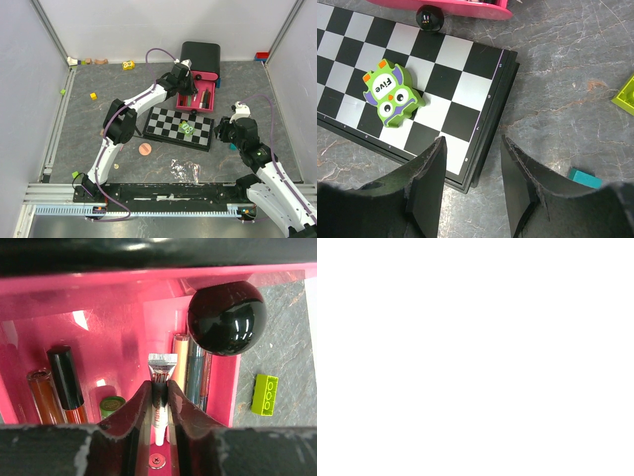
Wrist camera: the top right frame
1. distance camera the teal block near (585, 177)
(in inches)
Around 9 inches.
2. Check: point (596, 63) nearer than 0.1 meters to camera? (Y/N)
N
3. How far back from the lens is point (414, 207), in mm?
69 millimeters.
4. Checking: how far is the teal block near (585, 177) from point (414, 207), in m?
0.20 meters or so.
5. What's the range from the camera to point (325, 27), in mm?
The camera is 314 millimeters from point (325, 27).
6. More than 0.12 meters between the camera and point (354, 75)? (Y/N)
Y
